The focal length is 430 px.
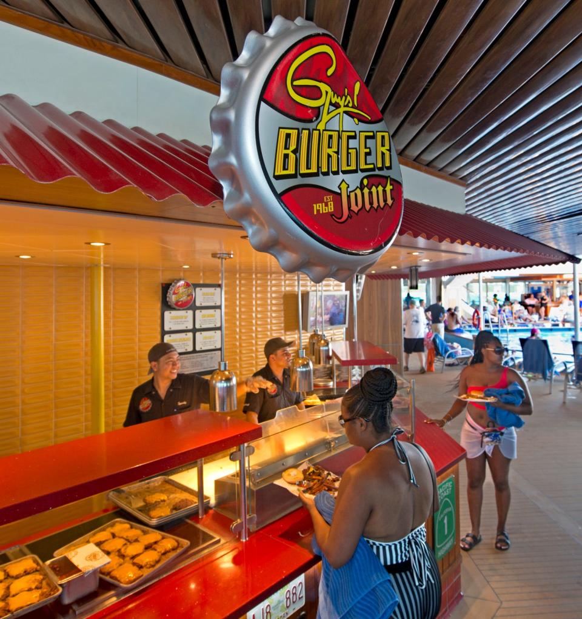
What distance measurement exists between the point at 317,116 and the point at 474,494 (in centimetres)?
367

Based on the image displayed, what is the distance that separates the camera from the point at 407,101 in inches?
131

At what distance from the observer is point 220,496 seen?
252 centimetres

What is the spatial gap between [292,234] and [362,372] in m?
3.75

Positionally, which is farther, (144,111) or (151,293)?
(151,293)

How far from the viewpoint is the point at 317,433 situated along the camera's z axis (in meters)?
2.84

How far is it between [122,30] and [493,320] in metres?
22.0

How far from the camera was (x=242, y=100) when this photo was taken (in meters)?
1.63

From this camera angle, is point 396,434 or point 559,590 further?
point 559,590

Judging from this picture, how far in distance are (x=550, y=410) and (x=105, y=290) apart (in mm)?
8356

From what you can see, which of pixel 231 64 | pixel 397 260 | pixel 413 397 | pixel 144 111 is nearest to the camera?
pixel 231 64

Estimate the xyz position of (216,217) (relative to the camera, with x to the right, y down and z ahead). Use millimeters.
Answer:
(-342, -421, 1943)

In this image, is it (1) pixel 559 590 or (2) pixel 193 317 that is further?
(2) pixel 193 317

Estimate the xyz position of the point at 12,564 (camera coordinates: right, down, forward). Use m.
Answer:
(-1.22, 1.12, 1.87)

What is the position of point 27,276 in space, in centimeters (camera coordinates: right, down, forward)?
(-256, -32, 413)

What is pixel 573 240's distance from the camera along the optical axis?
10.9 meters

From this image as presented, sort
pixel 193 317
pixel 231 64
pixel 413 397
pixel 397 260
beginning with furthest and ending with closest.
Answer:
pixel 193 317
pixel 397 260
pixel 413 397
pixel 231 64

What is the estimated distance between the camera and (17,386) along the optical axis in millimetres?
4047

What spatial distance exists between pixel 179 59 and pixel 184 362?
3.60 m

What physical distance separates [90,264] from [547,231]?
9.53 metres

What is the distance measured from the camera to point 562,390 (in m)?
9.89

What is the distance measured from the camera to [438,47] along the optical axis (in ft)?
8.48

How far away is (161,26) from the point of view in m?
2.29
